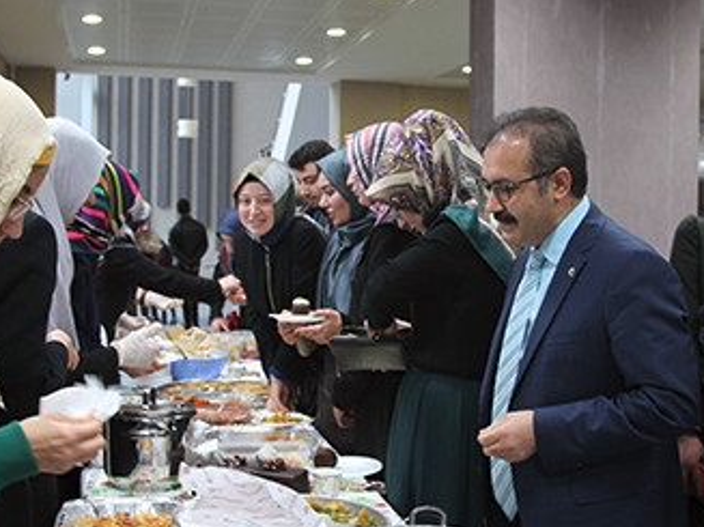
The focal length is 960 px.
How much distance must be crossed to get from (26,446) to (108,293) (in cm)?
303

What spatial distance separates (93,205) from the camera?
3397 millimetres

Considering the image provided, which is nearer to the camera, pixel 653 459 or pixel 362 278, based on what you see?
pixel 653 459

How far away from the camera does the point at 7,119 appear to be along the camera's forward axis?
146cm

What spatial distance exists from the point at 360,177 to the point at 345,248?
38cm

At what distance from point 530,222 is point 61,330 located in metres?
1.52

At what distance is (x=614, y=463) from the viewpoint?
1.90m

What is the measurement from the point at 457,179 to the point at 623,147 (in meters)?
3.52

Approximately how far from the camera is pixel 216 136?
634 inches

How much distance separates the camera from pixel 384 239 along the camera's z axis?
9.85 ft

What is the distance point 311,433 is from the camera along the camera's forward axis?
9.56 feet

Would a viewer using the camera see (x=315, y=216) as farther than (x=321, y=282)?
Yes

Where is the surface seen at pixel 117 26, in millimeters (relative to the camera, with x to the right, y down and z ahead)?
(-2052, -2069, 8558)

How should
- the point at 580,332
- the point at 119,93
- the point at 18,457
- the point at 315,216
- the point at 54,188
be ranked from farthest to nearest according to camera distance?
the point at 119,93
the point at 315,216
the point at 54,188
the point at 580,332
the point at 18,457

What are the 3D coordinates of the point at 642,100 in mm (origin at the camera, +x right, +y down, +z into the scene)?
(1802, -1012, 5936)

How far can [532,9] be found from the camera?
569 cm

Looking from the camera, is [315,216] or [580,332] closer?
[580,332]

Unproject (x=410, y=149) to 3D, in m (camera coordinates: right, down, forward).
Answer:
(0.17, -0.33, 2.76)

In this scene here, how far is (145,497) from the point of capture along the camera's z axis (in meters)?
2.26

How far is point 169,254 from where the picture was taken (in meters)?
9.91

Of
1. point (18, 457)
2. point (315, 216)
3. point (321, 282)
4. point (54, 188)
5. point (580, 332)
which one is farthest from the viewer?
point (315, 216)

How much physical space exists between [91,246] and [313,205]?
147 cm

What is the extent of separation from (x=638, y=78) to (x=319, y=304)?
10.2 feet
